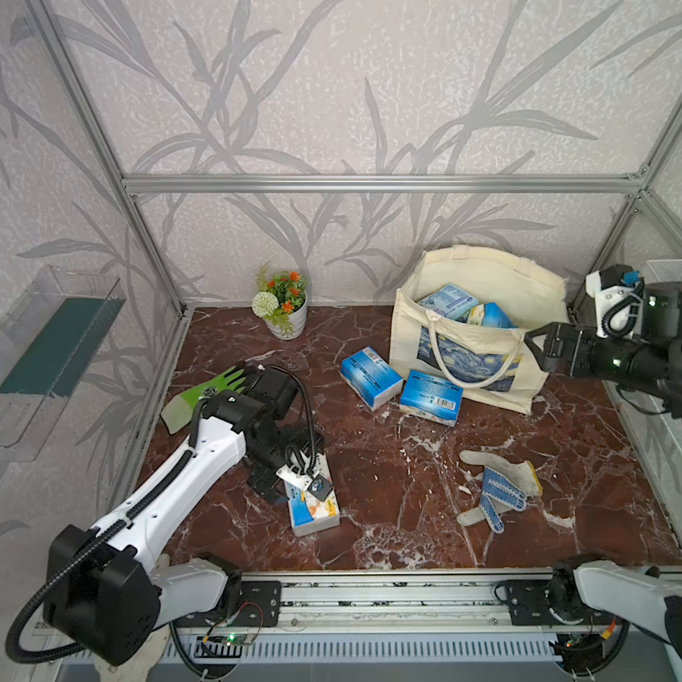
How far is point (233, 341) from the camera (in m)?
1.15
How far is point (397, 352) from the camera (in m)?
1.00
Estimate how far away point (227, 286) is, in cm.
121.6
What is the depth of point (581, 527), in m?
0.84
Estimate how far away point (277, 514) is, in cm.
85.7
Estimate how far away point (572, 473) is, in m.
0.92
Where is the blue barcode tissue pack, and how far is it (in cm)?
(365, 371), 99.3 cm
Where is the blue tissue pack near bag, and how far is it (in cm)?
(435, 398), 94.6 cm
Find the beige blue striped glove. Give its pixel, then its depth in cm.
(504, 486), 86.0 cm
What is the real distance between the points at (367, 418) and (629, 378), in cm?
61.0
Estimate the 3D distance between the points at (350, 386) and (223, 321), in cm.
43.7
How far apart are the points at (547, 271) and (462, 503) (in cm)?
52.6
